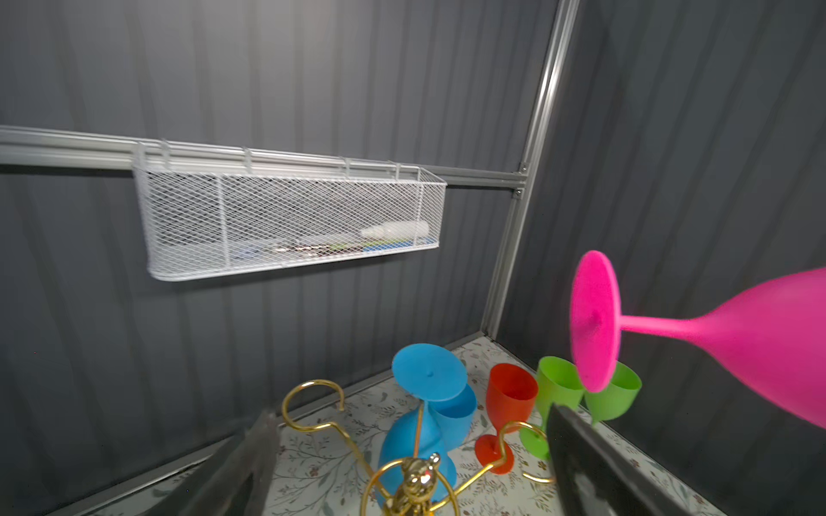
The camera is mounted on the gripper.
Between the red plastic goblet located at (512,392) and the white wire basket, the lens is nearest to the white wire basket.
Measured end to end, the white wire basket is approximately 38.8 cm.
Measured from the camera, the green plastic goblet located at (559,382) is 56.9 cm away.
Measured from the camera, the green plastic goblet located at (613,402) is 53.2 cm away.
